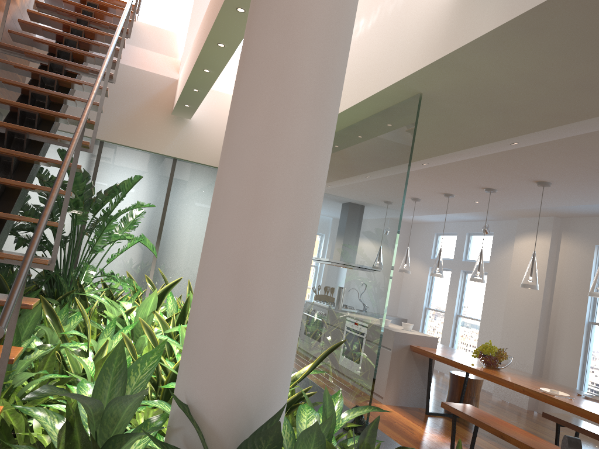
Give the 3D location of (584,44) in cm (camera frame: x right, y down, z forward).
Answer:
(98, -62, 178)

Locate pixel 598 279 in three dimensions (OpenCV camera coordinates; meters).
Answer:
(2.32, 0.43, 4.03)

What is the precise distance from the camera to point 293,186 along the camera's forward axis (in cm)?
142

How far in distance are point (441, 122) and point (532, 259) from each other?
2.48 meters

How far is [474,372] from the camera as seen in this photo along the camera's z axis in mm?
4967

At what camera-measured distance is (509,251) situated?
819cm

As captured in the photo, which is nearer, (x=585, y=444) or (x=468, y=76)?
(x=468, y=76)

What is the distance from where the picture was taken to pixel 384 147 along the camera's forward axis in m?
2.71

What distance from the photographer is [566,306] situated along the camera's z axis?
6.98 meters

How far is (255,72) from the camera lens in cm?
146

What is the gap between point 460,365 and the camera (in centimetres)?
517

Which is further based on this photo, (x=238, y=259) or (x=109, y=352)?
(x=109, y=352)

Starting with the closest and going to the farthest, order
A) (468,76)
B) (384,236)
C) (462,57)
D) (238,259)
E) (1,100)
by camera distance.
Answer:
(238,259), (462,57), (468,76), (384,236), (1,100)

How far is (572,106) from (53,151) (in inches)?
184

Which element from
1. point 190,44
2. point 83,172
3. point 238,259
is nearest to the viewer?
point 238,259

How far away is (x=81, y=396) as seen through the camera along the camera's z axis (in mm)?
1323

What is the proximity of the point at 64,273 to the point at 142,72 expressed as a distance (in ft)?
7.82

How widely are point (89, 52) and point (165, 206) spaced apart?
1.76m

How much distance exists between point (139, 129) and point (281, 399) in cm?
451

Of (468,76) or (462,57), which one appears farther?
(468,76)

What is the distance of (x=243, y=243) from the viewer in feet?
4.57

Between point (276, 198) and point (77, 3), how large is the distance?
4262 millimetres

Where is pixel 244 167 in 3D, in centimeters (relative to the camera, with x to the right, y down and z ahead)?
(-15, -16, 142)
